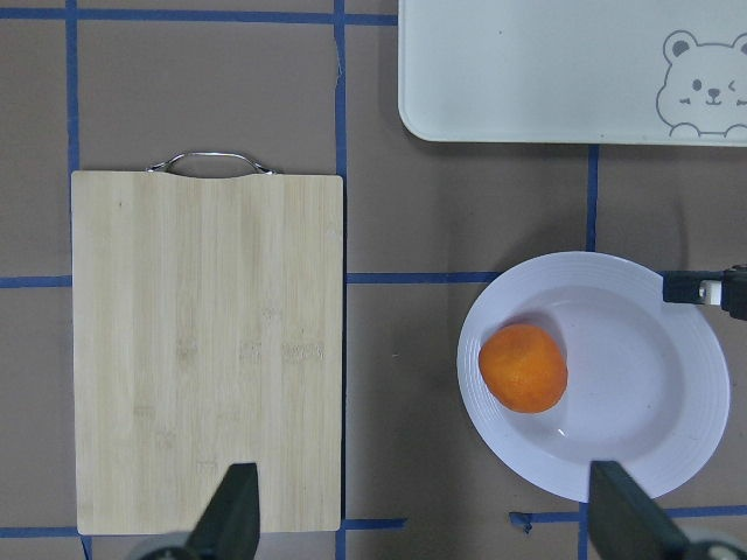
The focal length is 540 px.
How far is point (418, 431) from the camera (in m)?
0.525
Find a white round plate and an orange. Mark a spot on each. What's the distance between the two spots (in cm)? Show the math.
White round plate: pixel (644, 403), depth ≈ 52.7 cm
Orange: pixel (522, 362), depth ≈ 48.3 cm
Gap across the image ≈ 14.0 cm
Depth gap = 52.7 - 48.3 = 4.4 cm
Straight-line distance = √(gap across the image² + depth gap²) = √(14.0² + 4.4²) = 14.7 cm
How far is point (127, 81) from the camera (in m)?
0.488
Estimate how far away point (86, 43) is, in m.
0.484
